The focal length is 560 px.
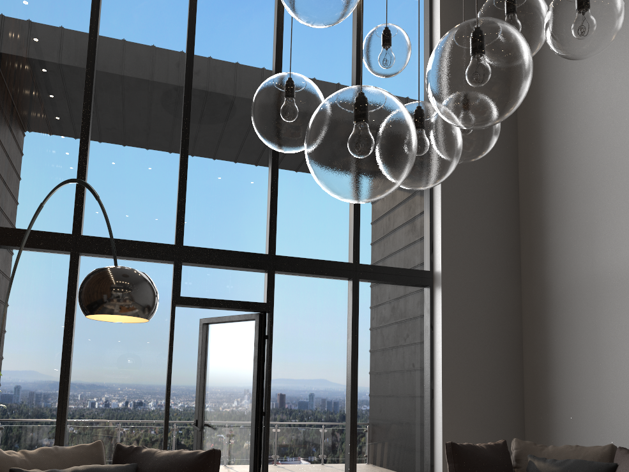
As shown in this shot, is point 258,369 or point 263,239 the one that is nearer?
point 258,369

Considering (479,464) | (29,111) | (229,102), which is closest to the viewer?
(479,464)

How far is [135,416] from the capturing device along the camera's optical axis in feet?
15.3

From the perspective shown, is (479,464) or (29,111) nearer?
(479,464)

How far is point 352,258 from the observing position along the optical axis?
5585 mm

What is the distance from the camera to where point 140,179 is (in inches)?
206

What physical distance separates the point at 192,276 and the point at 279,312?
87 centimetres

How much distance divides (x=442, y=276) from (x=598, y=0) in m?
4.35

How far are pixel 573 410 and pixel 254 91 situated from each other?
14.1 ft

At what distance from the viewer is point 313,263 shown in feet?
17.8

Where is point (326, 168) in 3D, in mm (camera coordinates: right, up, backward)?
(24, 132, -1162)

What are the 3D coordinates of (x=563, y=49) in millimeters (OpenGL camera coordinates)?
(634, 467, -1516)

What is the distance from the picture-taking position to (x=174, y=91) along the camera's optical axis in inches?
219

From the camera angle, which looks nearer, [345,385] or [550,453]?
[550,453]

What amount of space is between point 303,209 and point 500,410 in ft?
9.28

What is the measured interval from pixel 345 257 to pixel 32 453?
11.2 feet

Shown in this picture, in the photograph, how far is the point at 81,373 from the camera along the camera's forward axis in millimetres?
4621

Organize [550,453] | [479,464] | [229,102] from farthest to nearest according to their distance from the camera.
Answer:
[229,102] > [550,453] > [479,464]

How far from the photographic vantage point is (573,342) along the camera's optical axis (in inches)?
200

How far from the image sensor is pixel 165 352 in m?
4.88

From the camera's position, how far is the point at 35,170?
4970 millimetres

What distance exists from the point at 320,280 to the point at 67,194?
241cm

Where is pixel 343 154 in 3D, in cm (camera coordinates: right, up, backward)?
(6, 16, -113)
